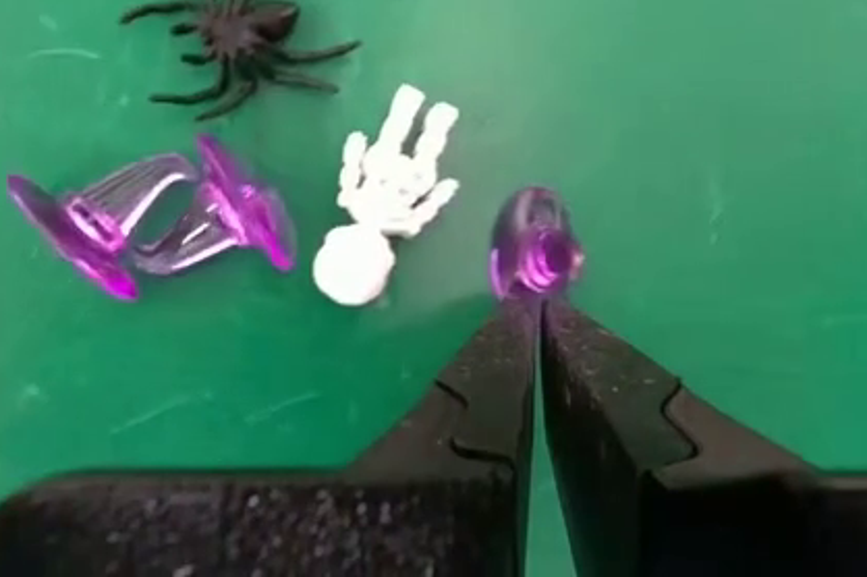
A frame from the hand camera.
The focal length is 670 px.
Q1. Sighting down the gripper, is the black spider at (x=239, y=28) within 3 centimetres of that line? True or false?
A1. false

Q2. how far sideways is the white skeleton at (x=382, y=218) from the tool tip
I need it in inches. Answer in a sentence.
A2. Laterally, the white skeleton at (x=382, y=218) lies away from the gripper tips by 1 inch left.

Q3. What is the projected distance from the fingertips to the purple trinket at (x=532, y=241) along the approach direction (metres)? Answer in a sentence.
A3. Along the tool axis, the purple trinket at (x=532, y=241) sits beyond the tool tip by 0.01 metres.

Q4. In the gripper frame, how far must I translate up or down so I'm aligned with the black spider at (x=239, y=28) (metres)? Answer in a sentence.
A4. The TCP, moving up or down in the gripper's own frame to center on the black spider at (x=239, y=28), needs to go 0.05 metres up.

